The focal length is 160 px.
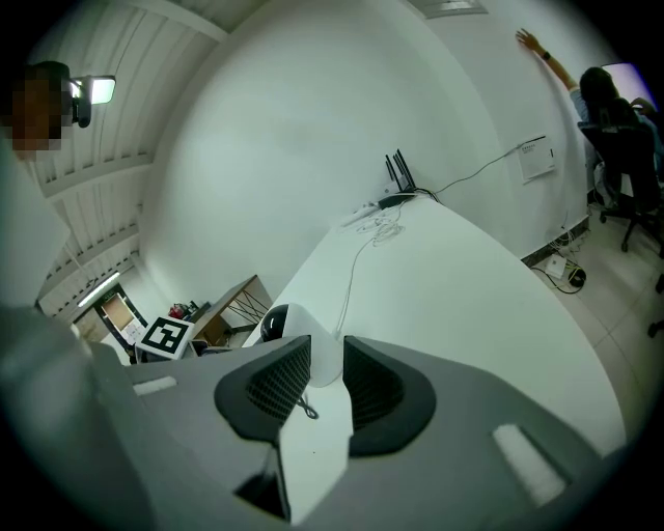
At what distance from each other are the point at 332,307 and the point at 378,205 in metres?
0.685

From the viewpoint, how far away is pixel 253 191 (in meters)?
1.108

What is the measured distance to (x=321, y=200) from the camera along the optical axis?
3.408 ft

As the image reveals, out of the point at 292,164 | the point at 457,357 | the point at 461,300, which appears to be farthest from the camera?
the point at 292,164

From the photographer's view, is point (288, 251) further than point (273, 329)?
Yes

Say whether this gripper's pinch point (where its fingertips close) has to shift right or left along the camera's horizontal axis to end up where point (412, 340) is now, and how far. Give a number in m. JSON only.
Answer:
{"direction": "right", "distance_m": 0.109}

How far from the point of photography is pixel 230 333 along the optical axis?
7.611ft

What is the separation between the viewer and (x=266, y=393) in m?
0.060

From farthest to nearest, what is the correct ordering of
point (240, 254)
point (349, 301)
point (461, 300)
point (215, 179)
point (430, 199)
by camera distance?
point (240, 254) > point (215, 179) > point (430, 199) > point (349, 301) > point (461, 300)

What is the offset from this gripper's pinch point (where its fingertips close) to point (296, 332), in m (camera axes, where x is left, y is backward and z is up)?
(0.028, -0.049, -0.023)

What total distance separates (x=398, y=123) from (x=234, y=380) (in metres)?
1.131

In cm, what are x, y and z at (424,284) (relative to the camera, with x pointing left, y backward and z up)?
(-15.3, -22.8, -3.8)

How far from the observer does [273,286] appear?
1.537 m

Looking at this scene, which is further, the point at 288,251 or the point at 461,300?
the point at 288,251

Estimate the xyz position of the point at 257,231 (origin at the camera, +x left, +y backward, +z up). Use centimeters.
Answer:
(62.1, -127.7, 25.2)

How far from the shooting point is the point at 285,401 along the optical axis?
75mm

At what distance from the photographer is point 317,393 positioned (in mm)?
176

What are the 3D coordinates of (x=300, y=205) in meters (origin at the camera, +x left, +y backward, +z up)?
(0.212, -1.090, 0.399)

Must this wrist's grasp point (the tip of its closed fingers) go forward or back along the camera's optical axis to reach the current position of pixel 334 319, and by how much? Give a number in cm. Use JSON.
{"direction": "forward", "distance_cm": 18.1}

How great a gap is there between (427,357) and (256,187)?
134.3 centimetres

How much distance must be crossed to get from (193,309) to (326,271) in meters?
2.956

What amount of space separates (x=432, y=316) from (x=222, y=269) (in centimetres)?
198.1

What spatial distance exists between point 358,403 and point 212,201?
68.60 inches

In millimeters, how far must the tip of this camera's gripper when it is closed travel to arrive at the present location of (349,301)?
211

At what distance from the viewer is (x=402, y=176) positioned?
643 millimetres

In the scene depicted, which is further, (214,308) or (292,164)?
(214,308)

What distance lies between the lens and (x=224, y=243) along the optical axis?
1428mm
